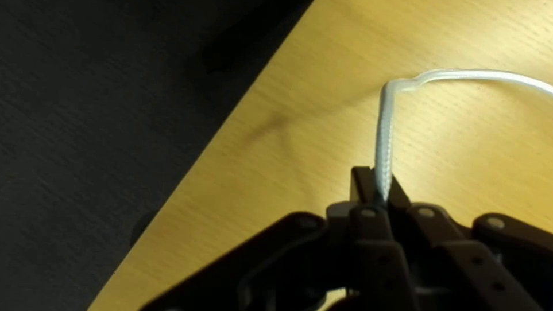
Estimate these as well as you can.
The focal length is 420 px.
Relative to the camera, point 88,278 sits at a depth of 55 inches.
Between point 267,299 and point 334,138, the one that lies farther from the camera is point 334,138.
Point 235,230 sits 12 inches from the camera.
The distance from the camera to point 274,89 is 11 inches.
